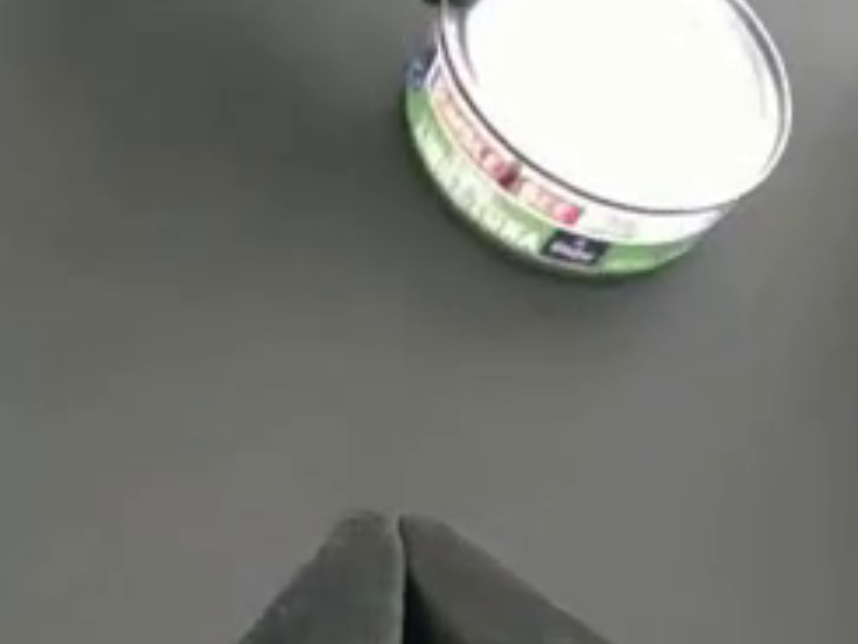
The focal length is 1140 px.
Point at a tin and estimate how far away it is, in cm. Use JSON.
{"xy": [597, 89], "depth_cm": 24.7}
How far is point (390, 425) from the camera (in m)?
0.235
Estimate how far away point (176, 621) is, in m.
0.207
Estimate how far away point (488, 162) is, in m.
0.242
